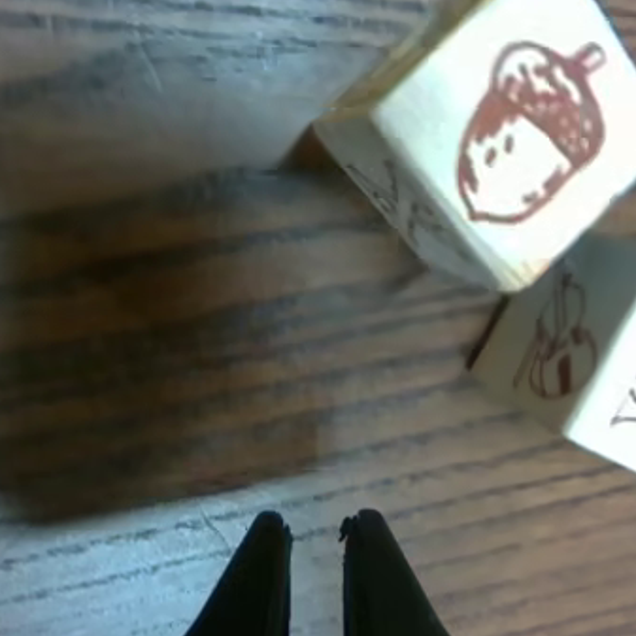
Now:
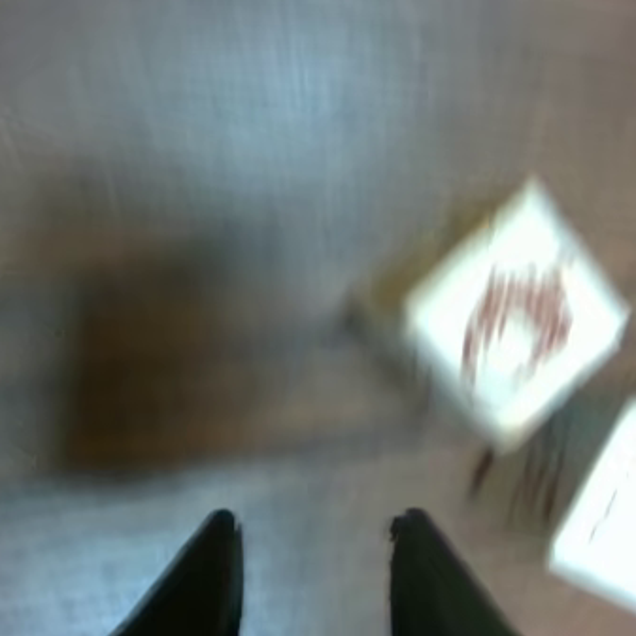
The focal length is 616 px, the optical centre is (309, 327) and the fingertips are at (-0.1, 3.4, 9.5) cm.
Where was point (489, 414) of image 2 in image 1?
[494, 258]
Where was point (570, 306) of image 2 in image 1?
[600, 111]
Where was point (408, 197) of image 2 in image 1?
[382, 6]
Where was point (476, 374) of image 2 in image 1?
[474, 207]
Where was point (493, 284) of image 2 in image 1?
[496, 87]
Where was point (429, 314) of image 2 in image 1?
[411, 129]
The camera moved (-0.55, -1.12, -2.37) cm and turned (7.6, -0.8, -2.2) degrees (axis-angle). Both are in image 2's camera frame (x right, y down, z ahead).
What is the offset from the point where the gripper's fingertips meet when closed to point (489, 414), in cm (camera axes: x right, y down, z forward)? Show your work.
In image 1: (494, 258)
Lens distortion: small
With the camera's turn undone = (494, 258) rotated by (-7.6, 0.8, 2.2) degrees = (503, 347)
Parallax in y = 347 - 414 = -67 px
Pixels from centre = 347 - 327 = 20 px
Depth = (focal length * move down - pixels from centre * move ahead) / parallax = (616 * (-1.12) - 20 * (-2.37)) / (-67) = (-689.92 - (-47.4)) / (-67) = -642.52 / (-67) = 9.6 cm
Right of the camera = (x - centre x) * depth / focal length = (489 - 309) * 9.6 / 616 = 2.8 cm
Down from the camera = (y - centre y) * depth / focal length = (414 - 327) * 9.6 / 616 = 1.4 cm
From the fingertips = (right, down, depth) - fingertips = (2.8, 1.4, 9.6) - (-0.1, 3.4, 9.5) = (2.9, -2.0, 0.1) cm
Between the fingers? no
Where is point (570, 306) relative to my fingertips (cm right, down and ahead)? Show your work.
In image 1: (600, 111)
Lens distortion: small
With the camera's turn undone = (600, 111) rotated by (-7.6, 0.8, 2.2) degrees = (606, 209)
Parallax in y = 209 - 306 = -97 px
Pixels from centre = 209 - 327 = -118 px
Depth = (focal length * move down - pixels from centre * move ahead) / parallax = (616 * (-1.12) - (-118) * (-2.37)) / (-97) = (-689.92 - 279.66) / (-97) = -969.58 / (-97) = 10.0 cm
Right of the camera = (x - centre x) * depth / focal length = (570 - 309) * 10.0 / 616 = 4.2 cm
Down from the camera = (y - centre y) * depth / focal length = (306 - 327) * 10.0 / 616 = -0.3 cm
From the fingertips = (right, down, depth) - fingertips = (4.2, -0.3, 10.0) - (-0.1, 3.4, 9.5) = (4.3, -3.7, 0.5) cm
Between the fingers? no
